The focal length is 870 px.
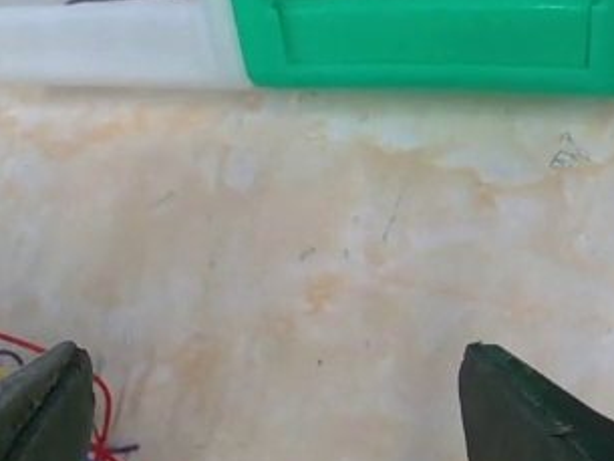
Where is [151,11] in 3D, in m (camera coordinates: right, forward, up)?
(-0.051, 0.284, 0.071)

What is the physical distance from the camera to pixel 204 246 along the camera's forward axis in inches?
11.97

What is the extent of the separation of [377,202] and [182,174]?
0.08 metres

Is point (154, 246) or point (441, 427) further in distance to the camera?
point (154, 246)

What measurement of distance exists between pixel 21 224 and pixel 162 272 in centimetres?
6.9

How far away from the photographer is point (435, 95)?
289mm

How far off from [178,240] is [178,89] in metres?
0.06

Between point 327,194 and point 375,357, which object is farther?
point 327,194

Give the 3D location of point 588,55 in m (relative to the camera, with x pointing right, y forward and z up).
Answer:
(0.076, 0.237, 0.047)

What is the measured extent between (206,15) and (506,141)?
0.10m

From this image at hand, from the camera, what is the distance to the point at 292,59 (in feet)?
0.89

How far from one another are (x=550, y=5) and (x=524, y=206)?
0.06 meters

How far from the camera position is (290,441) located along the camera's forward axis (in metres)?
0.27

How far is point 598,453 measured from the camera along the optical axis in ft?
0.31

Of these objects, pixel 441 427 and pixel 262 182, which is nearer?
pixel 441 427

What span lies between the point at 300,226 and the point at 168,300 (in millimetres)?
54

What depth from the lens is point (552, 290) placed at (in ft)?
0.84

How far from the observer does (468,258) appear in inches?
10.59

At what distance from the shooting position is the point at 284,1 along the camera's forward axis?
0.864ft

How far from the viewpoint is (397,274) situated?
10.85 inches

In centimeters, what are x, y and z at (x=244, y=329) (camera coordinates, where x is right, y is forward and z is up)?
(-2.1, 28.9, -3.3)

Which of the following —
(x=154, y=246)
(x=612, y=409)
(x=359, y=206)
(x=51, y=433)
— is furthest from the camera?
(x=154, y=246)

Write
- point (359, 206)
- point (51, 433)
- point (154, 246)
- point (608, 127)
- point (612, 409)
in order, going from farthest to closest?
point (154, 246) > point (359, 206) > point (608, 127) > point (612, 409) > point (51, 433)
